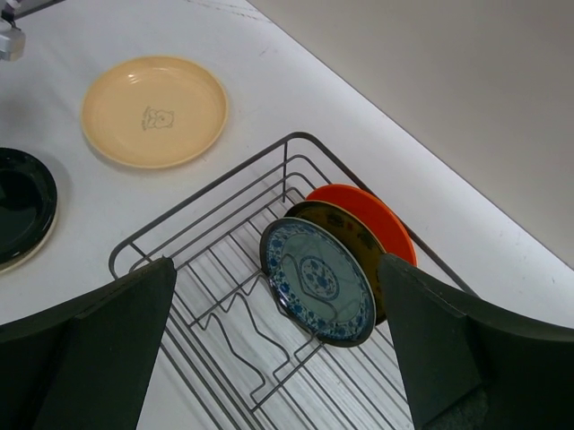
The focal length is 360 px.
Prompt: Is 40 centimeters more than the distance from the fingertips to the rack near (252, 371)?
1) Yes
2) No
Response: 1

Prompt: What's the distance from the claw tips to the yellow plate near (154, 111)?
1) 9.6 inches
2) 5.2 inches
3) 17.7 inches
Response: 3

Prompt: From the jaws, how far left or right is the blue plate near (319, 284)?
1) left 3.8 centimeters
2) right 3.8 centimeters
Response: 2

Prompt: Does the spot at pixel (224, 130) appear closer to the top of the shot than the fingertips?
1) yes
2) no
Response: 1

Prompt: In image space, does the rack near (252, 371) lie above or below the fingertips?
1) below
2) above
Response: 1

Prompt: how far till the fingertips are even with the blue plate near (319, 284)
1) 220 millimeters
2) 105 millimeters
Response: 2

